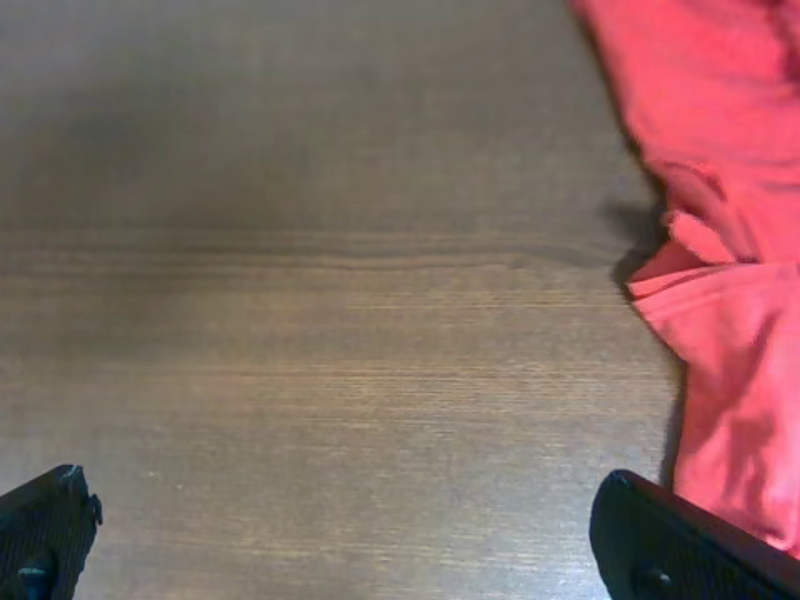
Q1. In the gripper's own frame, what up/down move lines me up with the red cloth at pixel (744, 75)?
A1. Move 5.8 centimeters up.

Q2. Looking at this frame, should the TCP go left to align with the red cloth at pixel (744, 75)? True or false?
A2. false

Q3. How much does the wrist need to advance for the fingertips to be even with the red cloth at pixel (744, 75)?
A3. 33.6 centimeters ahead.

